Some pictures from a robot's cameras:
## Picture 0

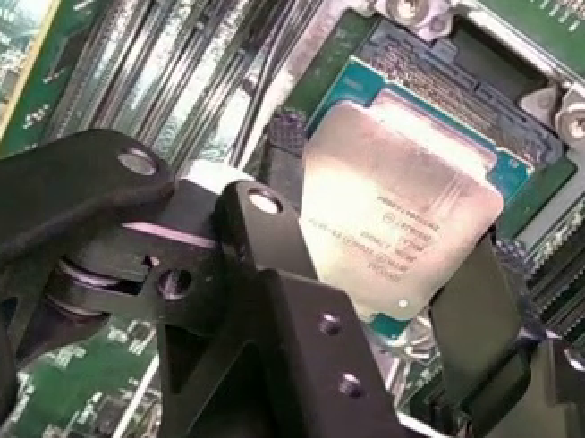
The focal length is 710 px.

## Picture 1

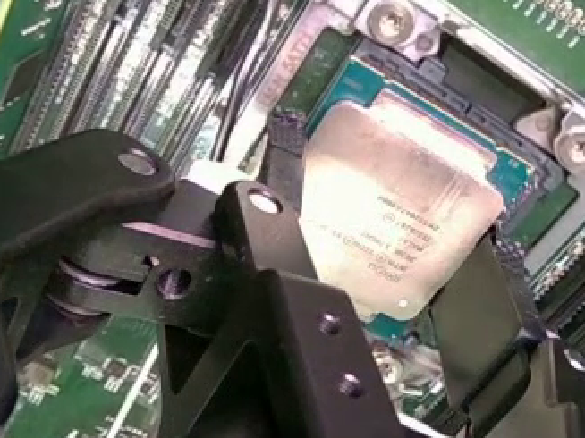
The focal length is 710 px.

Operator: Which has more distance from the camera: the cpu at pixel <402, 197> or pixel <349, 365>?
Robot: cpu at pixel <402, 197>
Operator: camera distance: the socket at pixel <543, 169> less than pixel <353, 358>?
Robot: No
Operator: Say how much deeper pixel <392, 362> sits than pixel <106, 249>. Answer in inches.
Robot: 2.8
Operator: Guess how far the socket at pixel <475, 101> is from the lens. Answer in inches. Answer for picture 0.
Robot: 6.2
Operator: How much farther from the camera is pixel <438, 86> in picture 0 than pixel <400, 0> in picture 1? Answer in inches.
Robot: 1.0
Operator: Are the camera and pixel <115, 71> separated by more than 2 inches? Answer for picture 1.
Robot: Yes
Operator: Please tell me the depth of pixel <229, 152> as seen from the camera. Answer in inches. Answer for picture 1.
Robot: 6.1
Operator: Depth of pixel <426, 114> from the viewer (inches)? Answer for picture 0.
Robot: 5.7
